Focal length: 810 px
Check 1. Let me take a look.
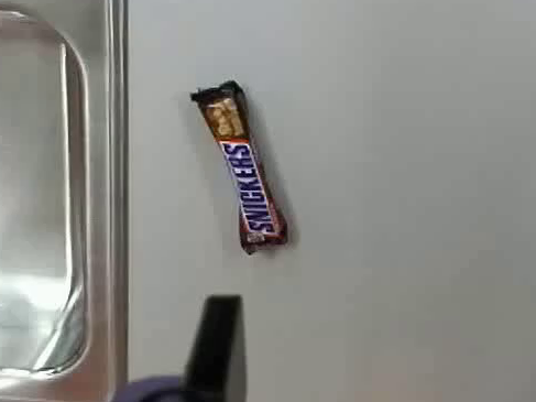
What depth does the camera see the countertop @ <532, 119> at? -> ~58.1 centimeters
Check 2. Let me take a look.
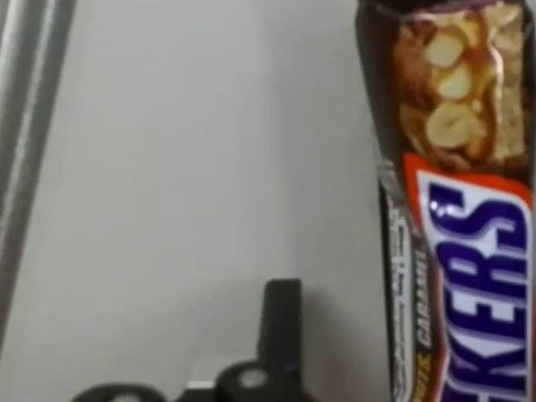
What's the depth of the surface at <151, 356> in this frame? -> ~17.9 centimeters
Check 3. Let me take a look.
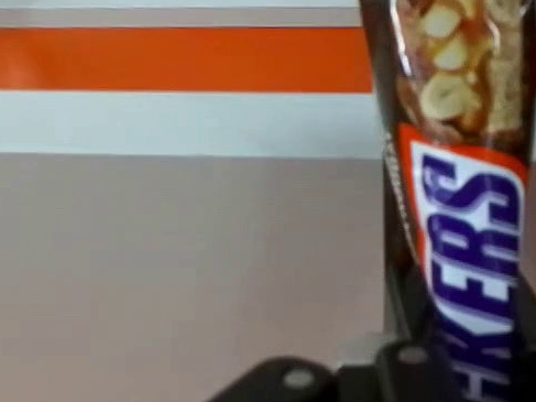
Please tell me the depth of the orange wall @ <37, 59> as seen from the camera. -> ~63.8 centimeters
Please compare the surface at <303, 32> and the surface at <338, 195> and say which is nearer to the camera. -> The surface at <338, 195>
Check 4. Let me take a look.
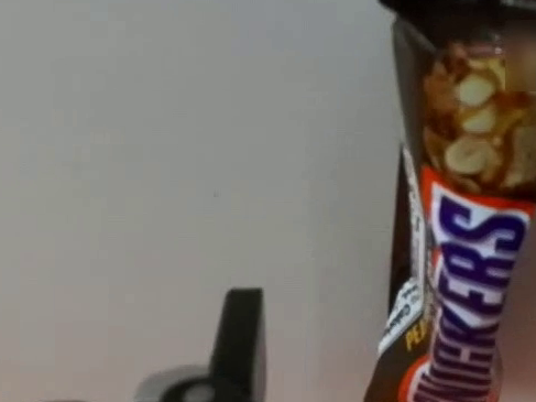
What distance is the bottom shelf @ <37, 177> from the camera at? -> ~19.1 centimeters
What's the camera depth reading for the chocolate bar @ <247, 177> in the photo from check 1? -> ~57.9 centimeters
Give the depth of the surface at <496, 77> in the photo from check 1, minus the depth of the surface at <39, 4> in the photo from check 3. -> -10.0 centimeters
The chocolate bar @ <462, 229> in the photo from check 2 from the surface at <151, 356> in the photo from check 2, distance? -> ~7.8 centimeters
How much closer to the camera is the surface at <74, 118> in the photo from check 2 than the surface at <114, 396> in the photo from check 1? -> 51.9 centimeters
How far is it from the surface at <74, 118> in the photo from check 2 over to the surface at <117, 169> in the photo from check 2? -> ~1.3 centimeters
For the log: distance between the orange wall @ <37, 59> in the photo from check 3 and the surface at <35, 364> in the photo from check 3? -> ~40.5 centimeters
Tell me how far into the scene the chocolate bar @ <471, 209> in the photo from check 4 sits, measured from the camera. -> ~14.9 centimeters
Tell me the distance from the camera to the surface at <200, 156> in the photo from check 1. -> ~60.7 centimeters
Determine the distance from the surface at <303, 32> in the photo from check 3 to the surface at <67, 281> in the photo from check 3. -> ~43.1 centimeters
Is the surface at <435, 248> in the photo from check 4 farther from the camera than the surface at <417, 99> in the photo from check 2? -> Yes
